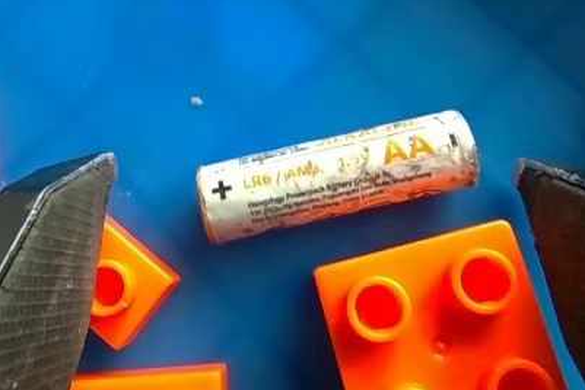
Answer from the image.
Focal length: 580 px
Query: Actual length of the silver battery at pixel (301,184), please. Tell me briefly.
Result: Approximately 0.049 m.
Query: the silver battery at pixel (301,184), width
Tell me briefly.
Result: Around 0.014 m across.
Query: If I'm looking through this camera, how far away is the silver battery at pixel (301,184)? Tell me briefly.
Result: Depth: 0.102 m.
